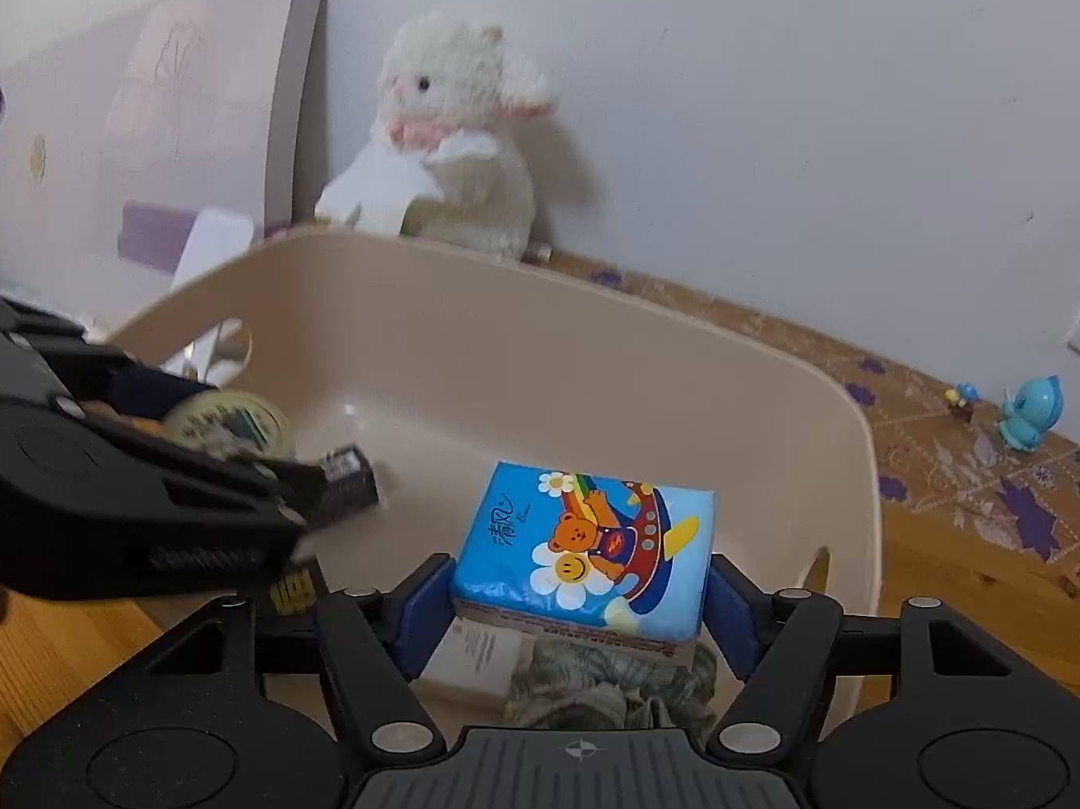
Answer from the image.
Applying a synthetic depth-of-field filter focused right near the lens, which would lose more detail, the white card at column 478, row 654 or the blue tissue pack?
the white card
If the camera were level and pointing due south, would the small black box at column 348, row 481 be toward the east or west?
east
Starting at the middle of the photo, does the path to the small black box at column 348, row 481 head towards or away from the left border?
towards
